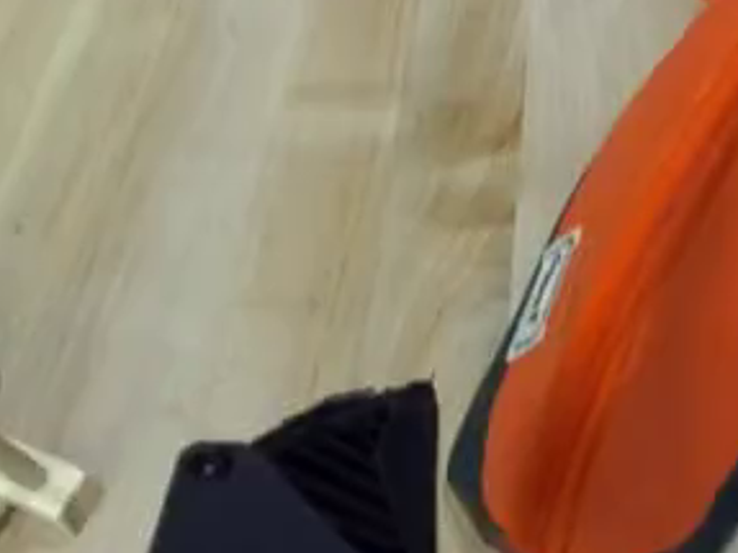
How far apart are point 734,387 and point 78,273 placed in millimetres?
220

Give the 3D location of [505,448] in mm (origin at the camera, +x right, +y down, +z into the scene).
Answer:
(31, 40, 212)

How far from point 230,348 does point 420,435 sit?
14.6 centimetres

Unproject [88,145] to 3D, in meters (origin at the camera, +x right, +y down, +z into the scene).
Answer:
(-0.105, -0.049, 0.366)

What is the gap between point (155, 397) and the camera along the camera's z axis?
30.0cm

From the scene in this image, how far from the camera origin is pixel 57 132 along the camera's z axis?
1.219 ft

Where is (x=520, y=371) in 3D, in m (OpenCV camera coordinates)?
(0.036, 0.023, 0.220)

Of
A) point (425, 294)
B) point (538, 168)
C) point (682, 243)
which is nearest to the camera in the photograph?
point (682, 243)

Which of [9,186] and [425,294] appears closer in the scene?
[425,294]

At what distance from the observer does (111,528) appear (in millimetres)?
277

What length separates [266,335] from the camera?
0.31 meters

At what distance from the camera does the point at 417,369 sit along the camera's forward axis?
292 millimetres

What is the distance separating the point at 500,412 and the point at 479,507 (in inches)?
1.96

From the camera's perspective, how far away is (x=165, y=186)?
0.35m

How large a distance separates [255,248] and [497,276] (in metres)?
0.08

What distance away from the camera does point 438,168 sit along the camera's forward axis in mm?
337

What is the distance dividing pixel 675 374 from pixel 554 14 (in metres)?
0.21

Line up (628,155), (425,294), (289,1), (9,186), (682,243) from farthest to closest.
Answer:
(289,1) → (9,186) → (425,294) → (628,155) → (682,243)

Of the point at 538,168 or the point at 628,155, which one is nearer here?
the point at 628,155

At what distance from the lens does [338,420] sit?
170 millimetres

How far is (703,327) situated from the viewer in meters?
0.21

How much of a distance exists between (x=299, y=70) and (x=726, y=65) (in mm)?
192

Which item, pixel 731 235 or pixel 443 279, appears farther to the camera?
pixel 443 279
